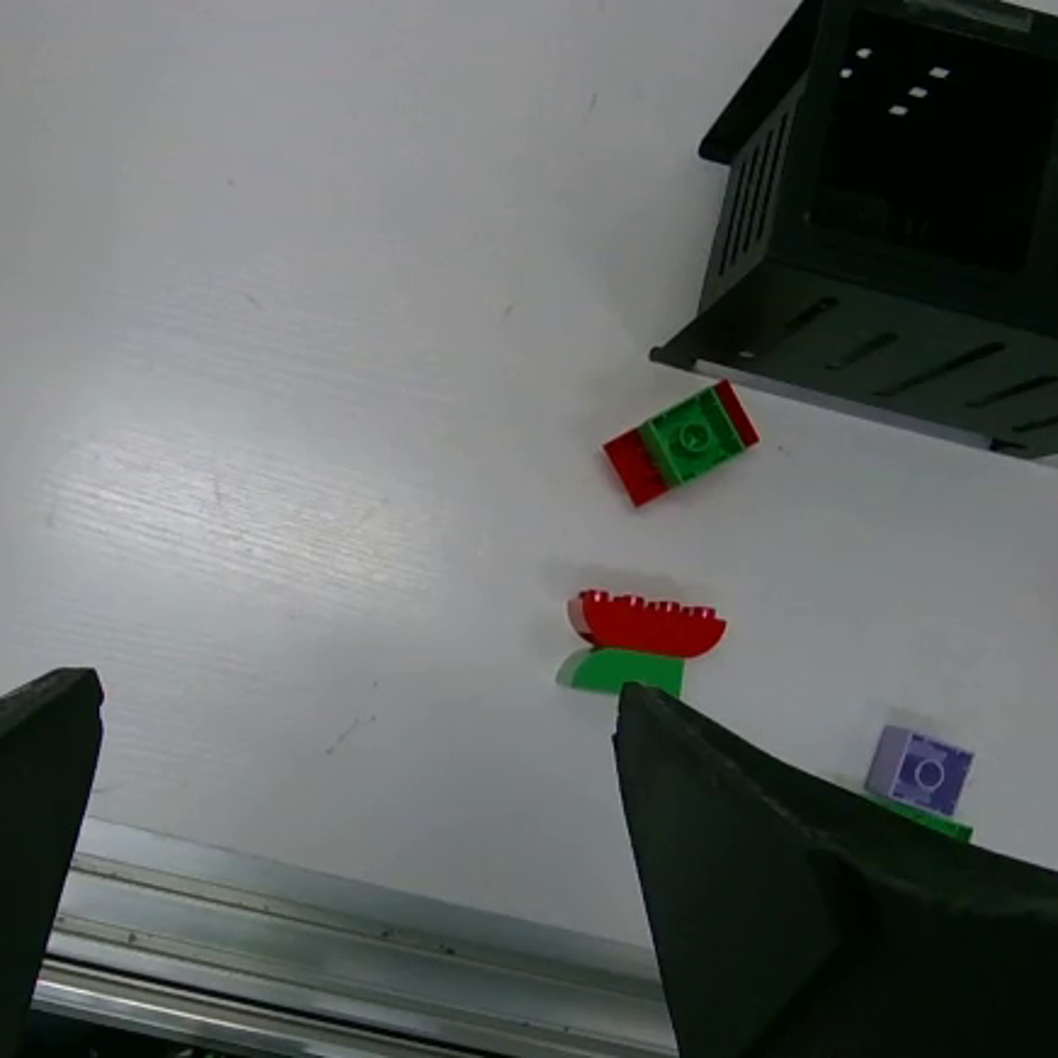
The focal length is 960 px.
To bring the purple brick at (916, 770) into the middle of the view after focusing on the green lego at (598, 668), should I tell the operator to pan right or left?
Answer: Right
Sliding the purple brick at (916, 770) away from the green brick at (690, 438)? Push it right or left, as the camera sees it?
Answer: Right
